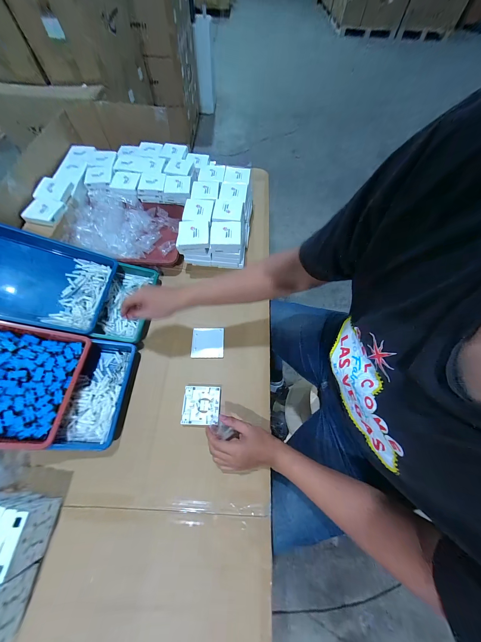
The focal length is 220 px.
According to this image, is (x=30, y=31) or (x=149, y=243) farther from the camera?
(x=30, y=31)

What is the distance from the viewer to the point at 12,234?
0.551m

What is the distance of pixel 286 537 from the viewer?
45.6 centimetres

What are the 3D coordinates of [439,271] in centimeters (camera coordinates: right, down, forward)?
(19.1, -4.8, 20.8)

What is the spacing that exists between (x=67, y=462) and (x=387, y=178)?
2.432 feet

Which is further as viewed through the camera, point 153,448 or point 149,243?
point 149,243

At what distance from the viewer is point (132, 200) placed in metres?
0.719

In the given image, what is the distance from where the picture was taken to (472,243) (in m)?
0.185

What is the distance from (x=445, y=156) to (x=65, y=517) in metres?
0.786

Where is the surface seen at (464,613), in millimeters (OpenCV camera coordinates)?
(231, 302, 224)

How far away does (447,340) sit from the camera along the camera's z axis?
20.3 centimetres

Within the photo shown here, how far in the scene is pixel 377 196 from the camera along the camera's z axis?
0.775 ft

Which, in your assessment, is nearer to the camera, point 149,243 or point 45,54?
point 149,243

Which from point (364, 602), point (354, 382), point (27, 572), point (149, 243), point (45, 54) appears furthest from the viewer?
point (45, 54)

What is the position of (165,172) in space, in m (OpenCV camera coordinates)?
(-0.257, -0.507, 0.740)

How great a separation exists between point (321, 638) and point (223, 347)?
1228mm

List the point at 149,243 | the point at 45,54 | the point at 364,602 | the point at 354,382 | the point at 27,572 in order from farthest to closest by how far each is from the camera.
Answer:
the point at 45,54 > the point at 364,602 > the point at 149,243 > the point at 27,572 > the point at 354,382

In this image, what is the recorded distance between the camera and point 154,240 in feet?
2.387

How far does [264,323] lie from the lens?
0.632 metres

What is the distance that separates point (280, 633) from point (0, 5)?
2.717m

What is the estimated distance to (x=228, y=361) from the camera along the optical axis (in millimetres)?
581

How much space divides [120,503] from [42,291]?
1.731 feet

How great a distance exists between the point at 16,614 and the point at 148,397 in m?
0.381
